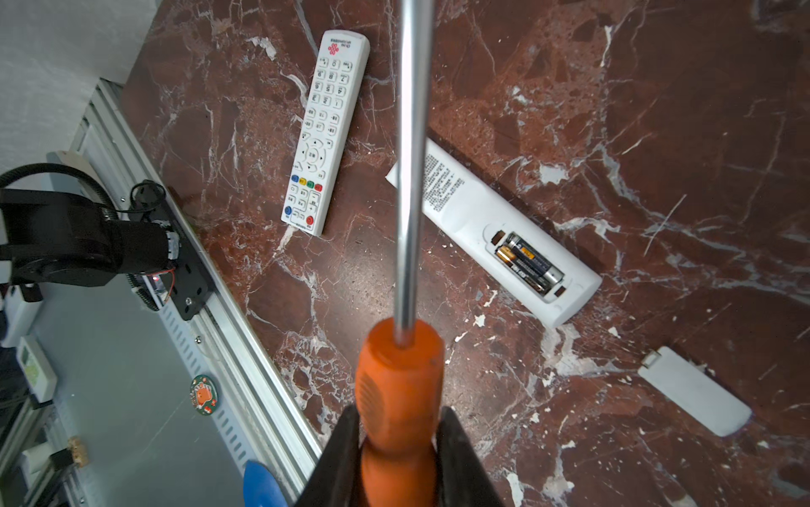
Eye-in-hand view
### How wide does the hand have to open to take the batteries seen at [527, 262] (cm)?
2.2 cm

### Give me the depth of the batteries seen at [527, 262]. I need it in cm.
21.4 cm

